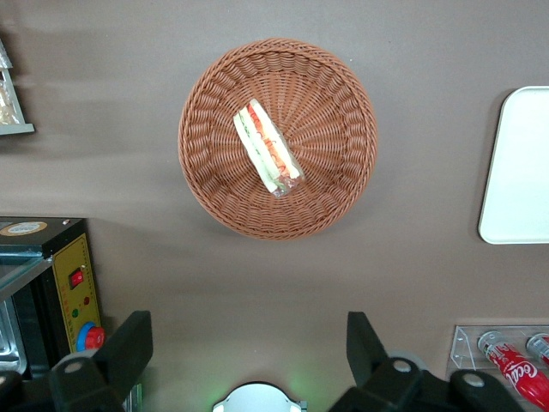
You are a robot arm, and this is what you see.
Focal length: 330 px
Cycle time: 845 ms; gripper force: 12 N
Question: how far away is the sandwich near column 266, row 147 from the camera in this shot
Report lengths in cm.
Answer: Looks like 45.1 cm.

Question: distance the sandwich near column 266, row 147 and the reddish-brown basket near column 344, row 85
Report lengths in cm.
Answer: roughly 14.5 cm

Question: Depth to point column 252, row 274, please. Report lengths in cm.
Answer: Looks like 61.8 cm.

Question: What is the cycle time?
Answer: 845 ms

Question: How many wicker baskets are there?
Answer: There is one wicker basket.

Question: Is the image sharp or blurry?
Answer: Mostly sharp

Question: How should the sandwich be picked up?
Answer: Grip it gently across its narrow side so the soft bread isn't crushed.

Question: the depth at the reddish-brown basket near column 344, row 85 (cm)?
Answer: 47.1 cm, roughly.

